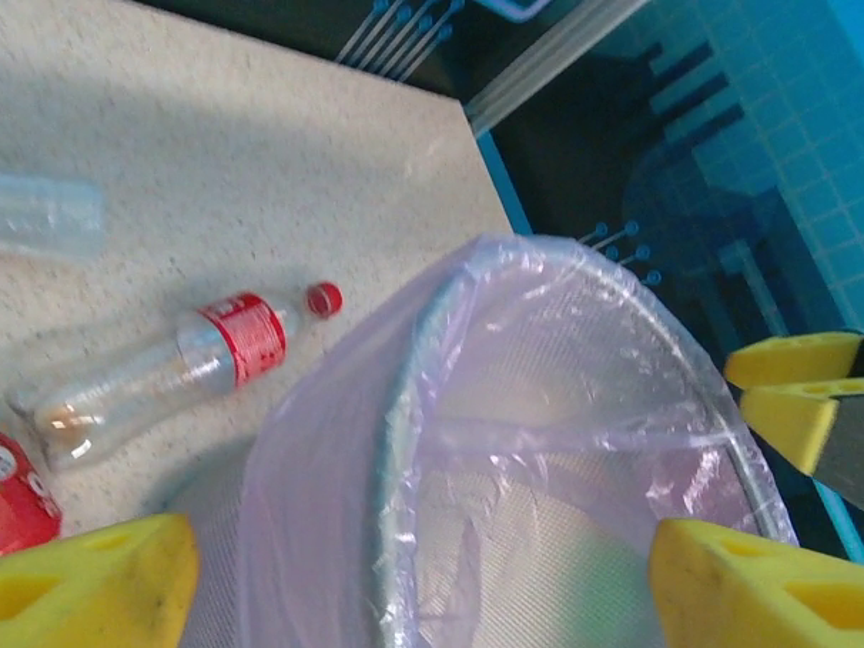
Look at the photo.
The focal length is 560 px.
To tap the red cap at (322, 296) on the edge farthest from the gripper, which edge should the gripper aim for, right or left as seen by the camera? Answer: Left.
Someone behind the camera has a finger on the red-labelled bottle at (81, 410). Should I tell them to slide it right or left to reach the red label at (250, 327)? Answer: Right.
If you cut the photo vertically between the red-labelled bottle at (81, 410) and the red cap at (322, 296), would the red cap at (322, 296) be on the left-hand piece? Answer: No.
